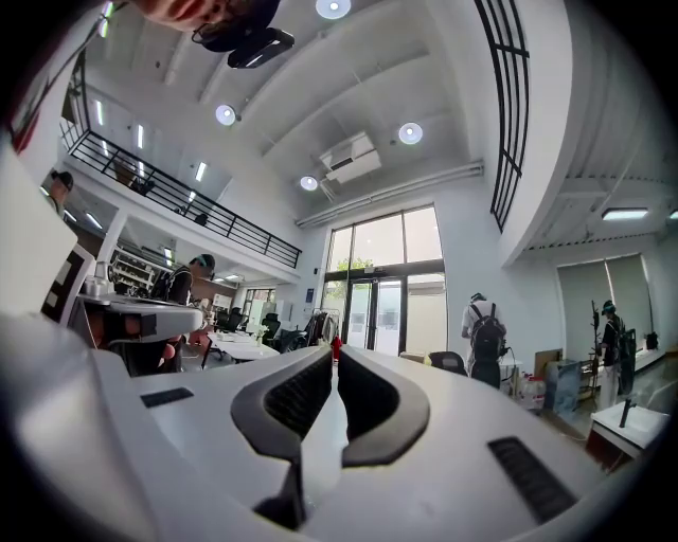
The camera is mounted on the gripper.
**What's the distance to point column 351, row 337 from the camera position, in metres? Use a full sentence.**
The z-distance from the camera to point column 351, row 337 is 4.150 m.

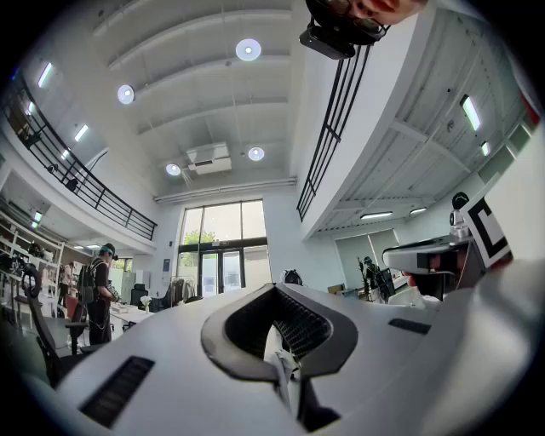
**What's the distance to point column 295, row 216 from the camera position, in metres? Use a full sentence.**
The z-distance from the camera to point column 295, row 216 is 4.909 m.

